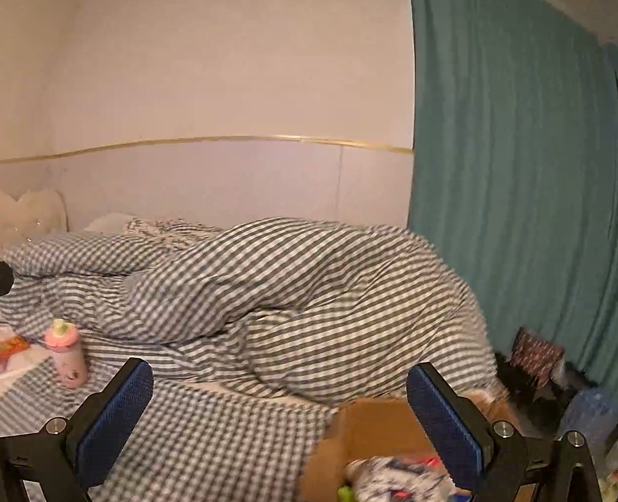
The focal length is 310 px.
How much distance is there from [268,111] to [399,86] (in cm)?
62.6

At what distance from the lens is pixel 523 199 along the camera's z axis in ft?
4.464

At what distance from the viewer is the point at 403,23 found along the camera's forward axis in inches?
44.79

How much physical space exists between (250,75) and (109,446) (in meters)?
1.511

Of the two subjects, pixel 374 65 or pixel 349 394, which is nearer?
pixel 349 394

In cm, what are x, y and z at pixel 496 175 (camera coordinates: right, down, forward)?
(98.3, -40.5, 134.1)

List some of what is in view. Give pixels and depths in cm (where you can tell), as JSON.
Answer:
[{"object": "heaped checked duvet", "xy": [281, 297], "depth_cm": 57.5}, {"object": "teal curtain", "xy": [529, 188], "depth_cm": 134.1}, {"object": "pink bottle", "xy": [66, 354], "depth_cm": 47.5}, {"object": "white printed pack", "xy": [400, 480], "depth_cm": 29.3}, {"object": "orange packet", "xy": [9, 346]}, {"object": "box", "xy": [360, 431], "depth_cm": 40.8}]

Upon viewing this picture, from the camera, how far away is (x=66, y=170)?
1.410 metres

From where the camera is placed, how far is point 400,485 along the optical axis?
0.286 m

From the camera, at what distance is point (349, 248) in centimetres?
62.5

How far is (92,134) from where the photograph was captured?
1359 mm

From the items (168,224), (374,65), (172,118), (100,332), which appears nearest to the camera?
(100,332)

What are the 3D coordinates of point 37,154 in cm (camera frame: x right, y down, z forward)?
(-163.9, -64.8, 125.0)

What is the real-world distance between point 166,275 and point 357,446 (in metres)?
0.471

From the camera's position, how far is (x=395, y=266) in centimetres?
64.2

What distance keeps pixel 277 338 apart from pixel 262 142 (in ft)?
3.420

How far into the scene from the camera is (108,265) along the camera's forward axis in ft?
2.191

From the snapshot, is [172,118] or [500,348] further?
[500,348]
